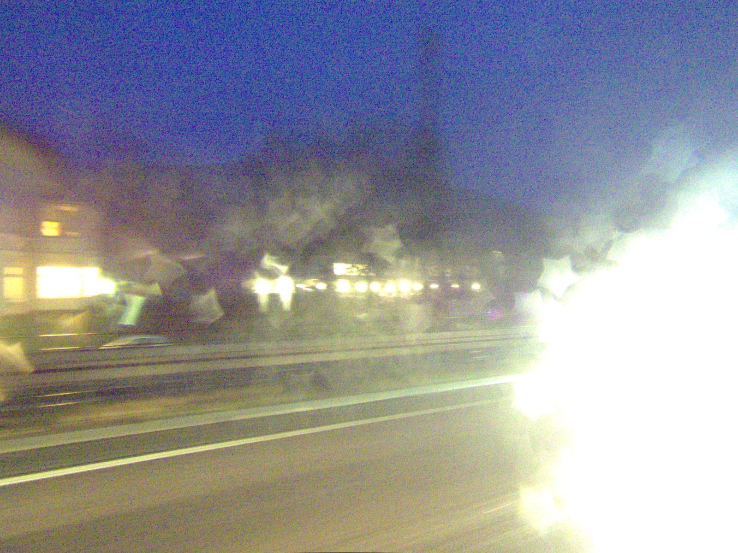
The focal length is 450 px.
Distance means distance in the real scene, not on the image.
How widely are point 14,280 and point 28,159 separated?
9679 mm

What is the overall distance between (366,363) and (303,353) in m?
1.08

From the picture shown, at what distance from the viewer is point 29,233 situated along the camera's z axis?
29.7 metres

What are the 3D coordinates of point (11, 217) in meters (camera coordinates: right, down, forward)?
(-22.52, -3.57, 27.70)

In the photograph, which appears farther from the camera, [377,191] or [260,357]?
[377,191]

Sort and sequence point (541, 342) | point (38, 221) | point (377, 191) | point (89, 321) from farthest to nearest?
point (377, 191) → point (38, 221) → point (89, 321) → point (541, 342)

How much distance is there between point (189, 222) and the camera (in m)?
29.1

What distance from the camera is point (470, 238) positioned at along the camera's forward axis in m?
66.9

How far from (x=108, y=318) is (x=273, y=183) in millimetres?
26367

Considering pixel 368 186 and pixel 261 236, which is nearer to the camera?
pixel 261 236

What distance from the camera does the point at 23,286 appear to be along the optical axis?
95.6 ft

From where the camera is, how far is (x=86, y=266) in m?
33.2

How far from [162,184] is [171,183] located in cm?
73

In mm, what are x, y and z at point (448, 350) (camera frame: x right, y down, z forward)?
(1322, 1184, 7612)

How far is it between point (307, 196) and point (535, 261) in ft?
151

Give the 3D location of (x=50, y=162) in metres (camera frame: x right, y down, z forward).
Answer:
(-24.58, -8.47, 34.04)

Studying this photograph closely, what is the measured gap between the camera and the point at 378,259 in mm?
39385

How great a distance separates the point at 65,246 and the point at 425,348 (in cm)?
3261

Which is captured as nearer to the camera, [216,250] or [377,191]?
[216,250]

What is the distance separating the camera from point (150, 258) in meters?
30.2

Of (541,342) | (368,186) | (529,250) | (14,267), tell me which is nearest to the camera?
(541,342)

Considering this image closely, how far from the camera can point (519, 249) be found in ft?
233

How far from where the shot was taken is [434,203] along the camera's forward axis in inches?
576
